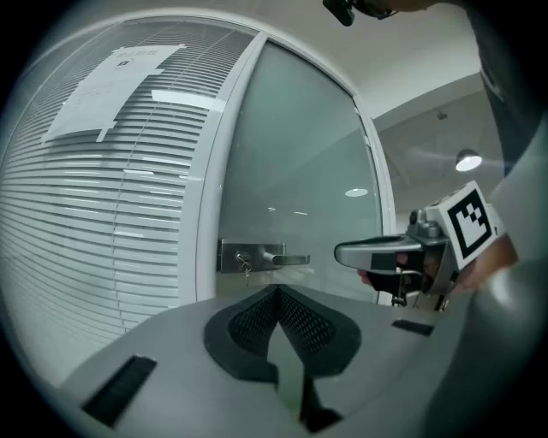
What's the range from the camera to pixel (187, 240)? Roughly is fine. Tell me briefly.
Looks like 21 centimetres.

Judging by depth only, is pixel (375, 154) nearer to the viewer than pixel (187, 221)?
no

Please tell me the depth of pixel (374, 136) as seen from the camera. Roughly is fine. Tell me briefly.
Maybe 70 centimetres.

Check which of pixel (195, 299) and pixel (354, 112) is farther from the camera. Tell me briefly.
It would be pixel (354, 112).

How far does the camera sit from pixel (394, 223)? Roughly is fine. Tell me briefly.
Around 65 centimetres.

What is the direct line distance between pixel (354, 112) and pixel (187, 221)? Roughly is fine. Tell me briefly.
Roughly 121 centimetres in a straight line.

